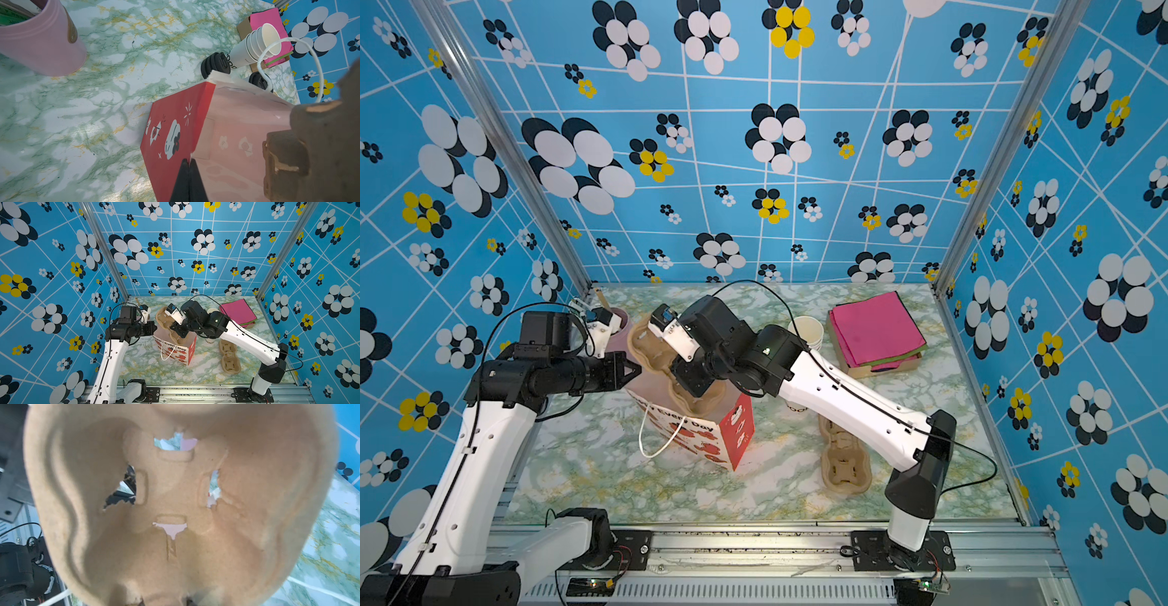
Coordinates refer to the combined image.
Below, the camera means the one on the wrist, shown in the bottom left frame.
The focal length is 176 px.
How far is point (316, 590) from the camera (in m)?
0.36
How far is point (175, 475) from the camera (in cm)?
10.5
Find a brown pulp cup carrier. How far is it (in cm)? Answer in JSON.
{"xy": [169, 480], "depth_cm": 10.6}
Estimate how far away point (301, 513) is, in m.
0.07
